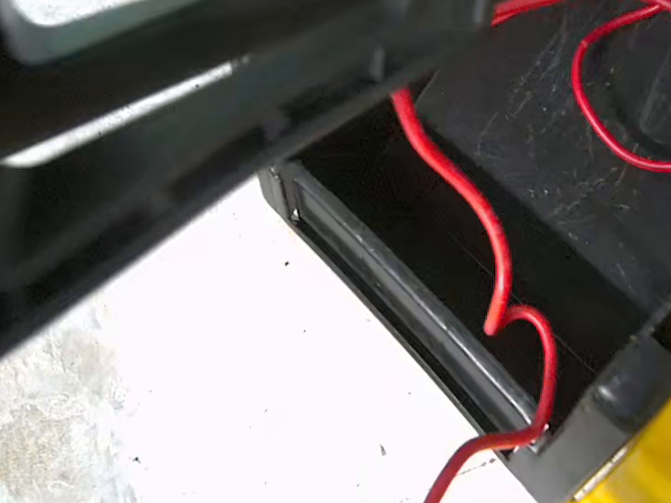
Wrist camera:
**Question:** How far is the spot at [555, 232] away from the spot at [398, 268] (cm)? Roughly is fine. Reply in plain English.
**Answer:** The distance from the spot at [555, 232] to the spot at [398, 268] is 5 centimetres.

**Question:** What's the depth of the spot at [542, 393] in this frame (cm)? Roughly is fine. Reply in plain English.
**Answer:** The distance from the camera to the spot at [542, 393] is 14 centimetres.

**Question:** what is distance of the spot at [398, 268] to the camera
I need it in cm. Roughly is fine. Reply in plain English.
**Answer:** Seen from the camera, the spot at [398, 268] lies at a depth of 16 centimetres.

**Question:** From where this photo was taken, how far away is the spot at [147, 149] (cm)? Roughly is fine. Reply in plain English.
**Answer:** The distance from the camera to the spot at [147, 149] is 7 centimetres.

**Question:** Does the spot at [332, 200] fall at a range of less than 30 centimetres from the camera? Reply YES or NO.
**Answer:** YES

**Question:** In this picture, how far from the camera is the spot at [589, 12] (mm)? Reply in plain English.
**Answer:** In camera coordinates, the spot at [589, 12] has a depth of 176 millimetres.

